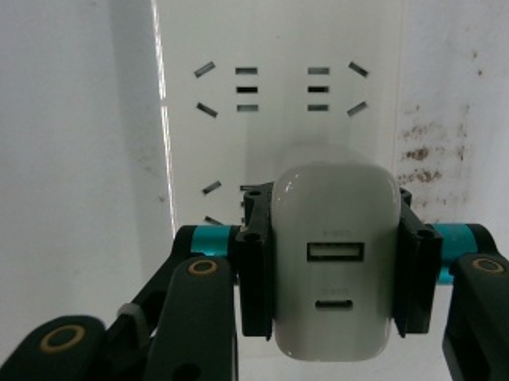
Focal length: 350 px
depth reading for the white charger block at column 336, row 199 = 0.080 m.
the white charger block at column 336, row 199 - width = 0.029 m.
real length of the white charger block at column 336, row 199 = 0.051 m.
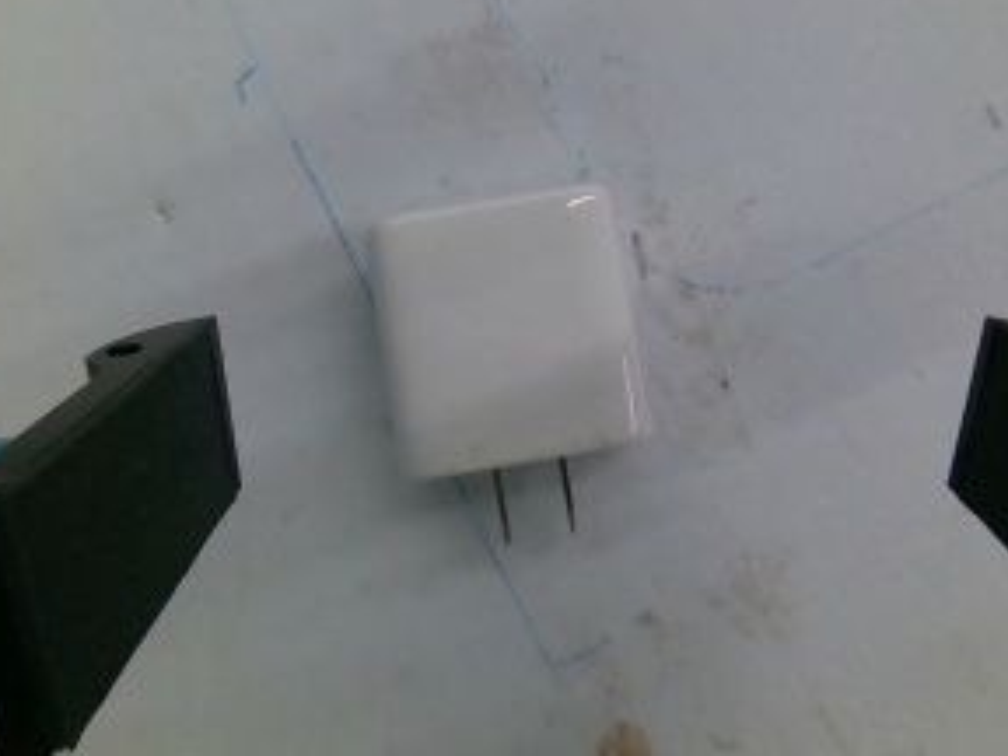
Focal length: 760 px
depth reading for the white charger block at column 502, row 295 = 0.143 m.
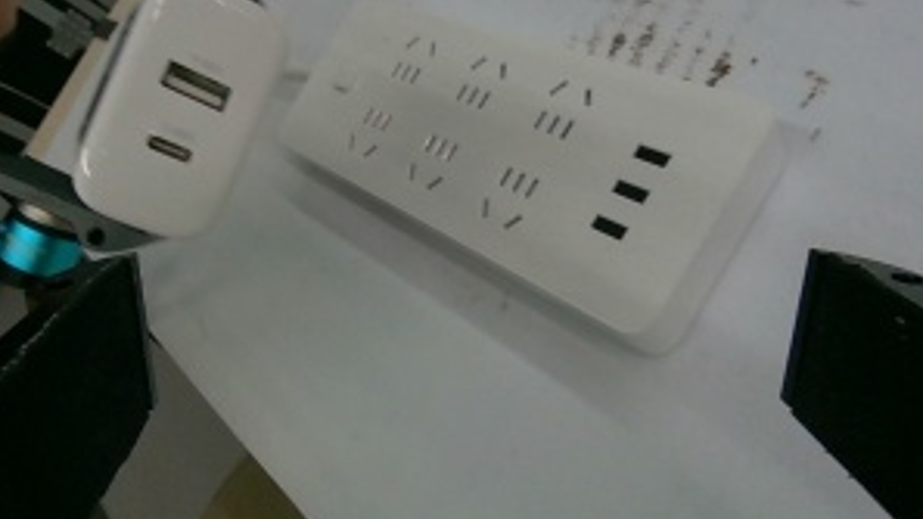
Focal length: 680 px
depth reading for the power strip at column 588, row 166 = 0.237 m.
